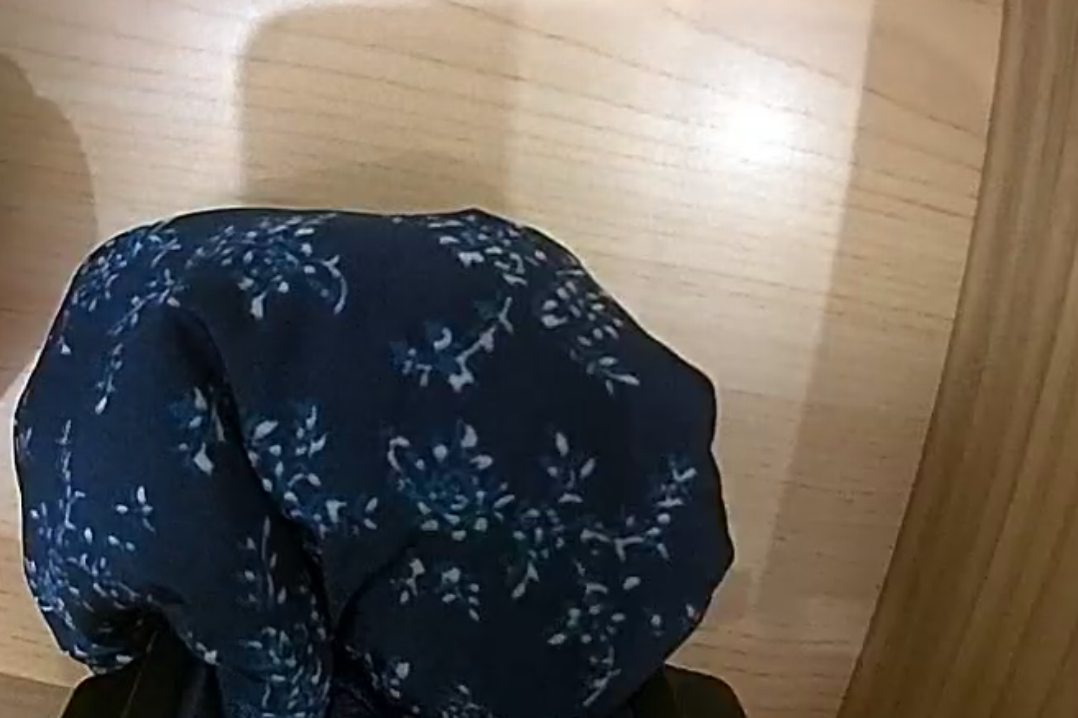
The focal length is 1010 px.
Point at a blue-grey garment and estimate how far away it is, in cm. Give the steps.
Position in the image: (398, 474)
Endpoints: (214, 665), (602, 291)
Span in pixels = sqrt((602 - 214)^2 + (665 - 291)^2) = 539 px
Real span: about 5.1 cm
Distance = focal length * real span / span in pixels = 1010 * 5.1 / 539 = 9.6 cm
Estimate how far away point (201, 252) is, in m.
0.096
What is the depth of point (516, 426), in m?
0.089
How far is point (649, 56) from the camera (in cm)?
14.3
